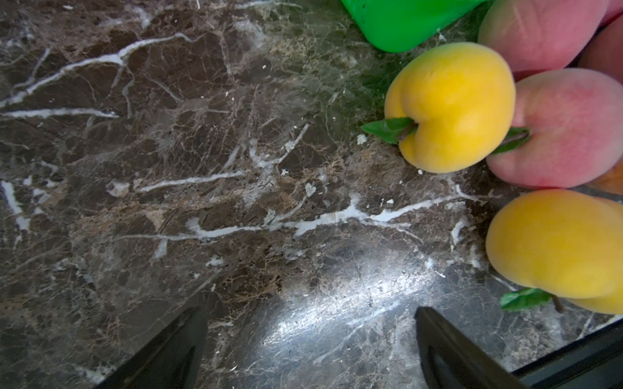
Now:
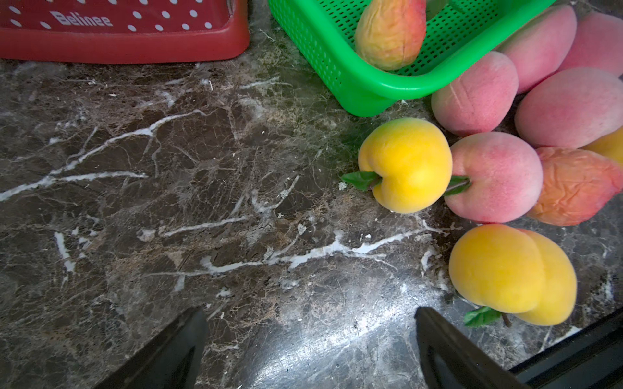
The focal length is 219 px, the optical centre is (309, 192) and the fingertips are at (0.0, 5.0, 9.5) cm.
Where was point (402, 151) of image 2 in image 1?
[454, 82]
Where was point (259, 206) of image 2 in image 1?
[258, 160]
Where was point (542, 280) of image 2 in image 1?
out of view
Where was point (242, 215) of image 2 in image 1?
[237, 170]
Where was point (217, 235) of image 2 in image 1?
[206, 193]
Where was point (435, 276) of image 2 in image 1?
[466, 251]
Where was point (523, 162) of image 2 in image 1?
[615, 104]
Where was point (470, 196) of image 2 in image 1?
[528, 154]
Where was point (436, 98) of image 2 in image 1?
[488, 28]
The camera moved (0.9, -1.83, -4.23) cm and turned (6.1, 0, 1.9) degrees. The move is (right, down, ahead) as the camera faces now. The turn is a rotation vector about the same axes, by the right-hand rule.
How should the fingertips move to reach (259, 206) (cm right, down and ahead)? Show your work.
Same point in image 1: (258, 160)
Lens distortion: small, but non-square pixels can throw off triangulation
Depth ≈ 22.8 cm
Right of the camera = (x − centre x) × depth / focal length = (259 − 309) × 22.8 / 219 = -5.2 cm
Down from the camera = (y − centre y) × depth / focal length = (206 − 192) × 22.8 / 219 = 1.5 cm
Offset = (right, down, depth) − fingertips = (-5.2, 1.5, 22.8) − (0.0, 5.0, 9.5) = (-5.2, -3.5, 13.3) cm
Is that point where the fingertips would close? no
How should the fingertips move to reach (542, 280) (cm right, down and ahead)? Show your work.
Same point in image 1: out of view, so can't triangulate
Depth ≈ 16.4 cm
Right of the camera ≈ 17.5 cm
Down from the camera ≈ 6.2 cm
Offset = (right, down, depth) − fingertips = (17.5, 6.2, 16.4) − (0.0, 5.0, 9.5) = (17.5, 1.2, 6.9) cm
Is that point where the fingertips would close? no
